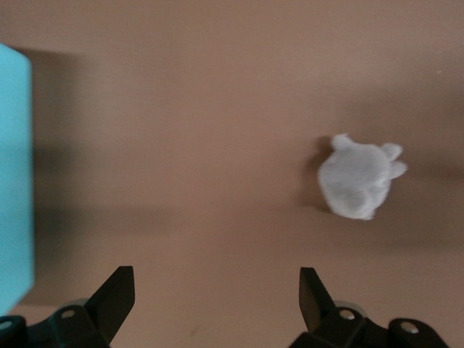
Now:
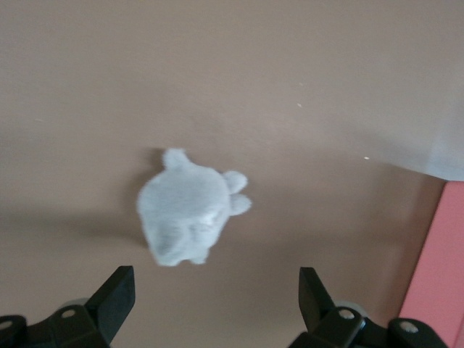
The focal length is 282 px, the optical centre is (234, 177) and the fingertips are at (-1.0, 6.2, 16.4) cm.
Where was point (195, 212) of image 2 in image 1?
[370, 179]
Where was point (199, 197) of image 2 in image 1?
[371, 168]
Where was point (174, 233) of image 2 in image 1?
[360, 195]
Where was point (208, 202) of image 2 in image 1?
[378, 170]
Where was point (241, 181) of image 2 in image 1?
[397, 150]
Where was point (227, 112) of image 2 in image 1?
[374, 96]
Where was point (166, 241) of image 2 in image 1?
[357, 201]
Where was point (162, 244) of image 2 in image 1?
[355, 204]
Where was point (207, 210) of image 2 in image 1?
[379, 176]
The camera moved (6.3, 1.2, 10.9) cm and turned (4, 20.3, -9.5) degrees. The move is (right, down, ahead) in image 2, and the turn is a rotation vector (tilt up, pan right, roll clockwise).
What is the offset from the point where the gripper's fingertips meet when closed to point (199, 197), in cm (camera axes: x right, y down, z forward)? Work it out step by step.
Same point in image 1: (371, 168)
Lens distortion: small
With the camera's turn undone = (371, 168) rotated by (-4, -20.3, 9.5) degrees = (260, 201)
Shift in x = 260 - 199 = 61 px
Pixels from centre = 260 - 234 = 26 px
Depth = (focal length * move right - pixels from centre * move ahead) / shift = (282 * 6.3 - 26 * 10.9) / 61 = (1776.6 - 283.4) / 61 = 1493.2 / 61 = 24.5 cm
Right of the camera = (x - centre x) * depth / focal length = (199 - 234) * 24.5 / 282 = -3.0 cm
Down from the camera = (y - centre y) * depth / focal length = (197 - 177) * 24.5 / 282 = 1.7 cm
Offset = (right, down, depth) - fingertips = (-3.0, 1.7, 24.5) - (-1.0, 6.2, 16.4) = (-2.0, -4.5, 8.1) cm
If I closed now, would that point be between the fingertips? no
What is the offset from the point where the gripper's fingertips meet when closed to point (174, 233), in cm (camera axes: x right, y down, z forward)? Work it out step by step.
Same point in image 1: (360, 195)
Lens distortion: small
With the camera's turn undone = (360, 195) rotated by (-4, -20.3, 9.5) degrees = (248, 224)
Shift in x = 248 - 174 = 74 px
Pixels from centre = 248 - 234 = 14 px
Depth = (focal length * move right - pixels from centre * move ahead) / shift = (282 * 6.3 - 14 * 10.9) / 74 = (1776.6 - 152.6) / 74 = 1624 / 74 = 21.9 cm
Right of the camera = (x - centre x) * depth / focal length = (174 - 234) * 21.9 / 282 = -4.7 cm
Down from the camera = (y - centre y) * depth / focal length = (233 - 177) * 21.9 / 282 = 4.3 cm
Offset = (right, down, depth) - fingertips = (-4.7, 4.3, 21.9) - (-1.0, 6.2, 16.4) = (-3.7, -1.9, 5.5) cm
If I closed now, would that point be between the fingertips? no
